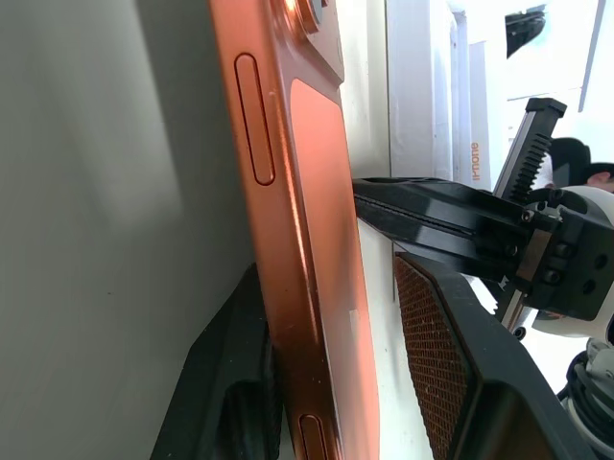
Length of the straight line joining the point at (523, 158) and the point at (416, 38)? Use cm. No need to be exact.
8

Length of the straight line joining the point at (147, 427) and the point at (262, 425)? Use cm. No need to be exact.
3

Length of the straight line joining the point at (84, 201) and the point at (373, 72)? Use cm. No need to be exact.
14

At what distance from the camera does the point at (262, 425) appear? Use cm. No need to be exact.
6

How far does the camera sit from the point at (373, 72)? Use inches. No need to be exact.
6

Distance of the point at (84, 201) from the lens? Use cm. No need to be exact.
6

